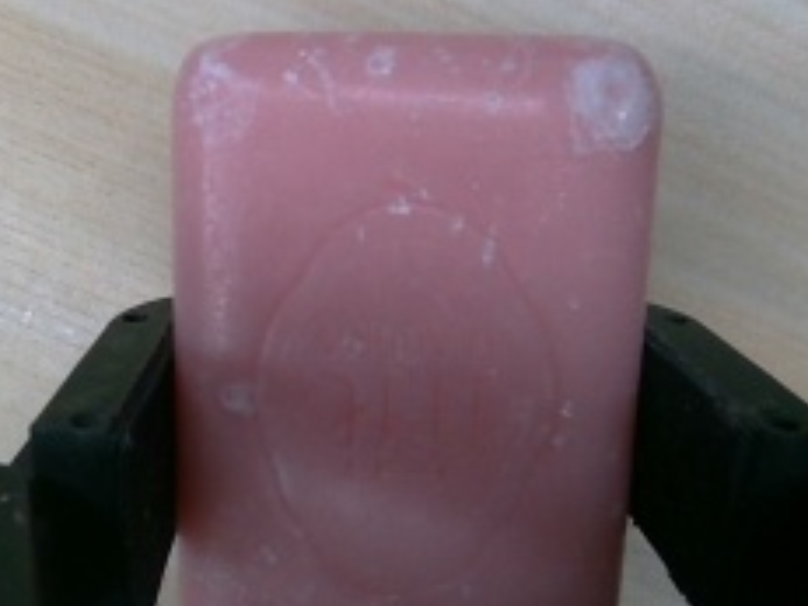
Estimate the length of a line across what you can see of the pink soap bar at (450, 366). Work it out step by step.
Real size ≈ 4.9 cm
Endpoints: (181, 357), (639, 373)
Size in the image = √((639 − 181)² + (373 − 357)²) = 458 px
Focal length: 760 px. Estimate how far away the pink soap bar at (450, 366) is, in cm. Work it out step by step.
Depth = focal length × real size ÷ size in the image = 760 × 4.9 ÷ 458 = 8.1 cm
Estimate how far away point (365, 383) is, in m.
0.080
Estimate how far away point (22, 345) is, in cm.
13.7
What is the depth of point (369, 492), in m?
0.082
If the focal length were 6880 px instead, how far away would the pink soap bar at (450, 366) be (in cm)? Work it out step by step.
Depth = focal length × real size ÷ size in the image = 6880 × 4.9 ÷ 458 = 73.6 cm
